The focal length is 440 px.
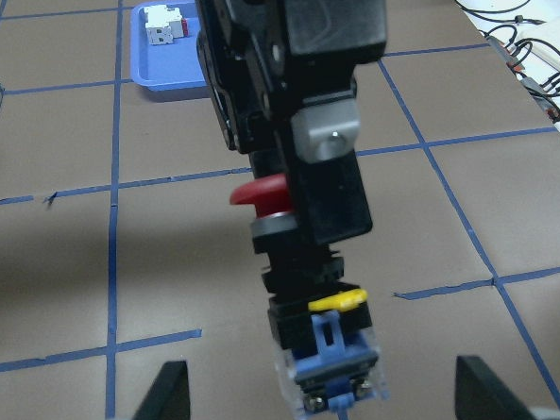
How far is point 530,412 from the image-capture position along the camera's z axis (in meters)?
0.111

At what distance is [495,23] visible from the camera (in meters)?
0.944

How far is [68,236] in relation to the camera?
586 mm

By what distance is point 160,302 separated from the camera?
20.97 inches

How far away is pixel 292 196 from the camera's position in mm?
193

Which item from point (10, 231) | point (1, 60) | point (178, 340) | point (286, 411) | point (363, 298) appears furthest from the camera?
point (1, 60)

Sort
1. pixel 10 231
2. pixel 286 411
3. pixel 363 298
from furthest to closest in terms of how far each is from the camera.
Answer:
pixel 10 231 > pixel 286 411 > pixel 363 298

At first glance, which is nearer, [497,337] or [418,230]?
[497,337]

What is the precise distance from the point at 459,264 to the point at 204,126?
1.429ft

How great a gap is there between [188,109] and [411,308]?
1.538 ft

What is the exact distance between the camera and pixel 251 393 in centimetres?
47.3

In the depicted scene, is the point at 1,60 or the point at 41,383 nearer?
the point at 41,383

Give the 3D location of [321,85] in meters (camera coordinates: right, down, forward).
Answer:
(0.015, -0.046, 0.163)

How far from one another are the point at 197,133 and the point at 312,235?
546mm

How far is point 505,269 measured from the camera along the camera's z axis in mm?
564

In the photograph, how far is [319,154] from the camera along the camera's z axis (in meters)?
0.178

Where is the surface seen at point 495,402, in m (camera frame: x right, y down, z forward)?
(0.058, 0.052, 0.116)

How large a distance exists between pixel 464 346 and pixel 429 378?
6.0 centimetres

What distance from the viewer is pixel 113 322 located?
1.698 feet

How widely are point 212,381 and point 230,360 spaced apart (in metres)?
0.030

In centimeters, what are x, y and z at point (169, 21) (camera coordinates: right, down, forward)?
(-20.4, -35.0, 81.7)

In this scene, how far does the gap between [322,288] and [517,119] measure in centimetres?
66.3

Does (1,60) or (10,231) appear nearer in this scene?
(10,231)
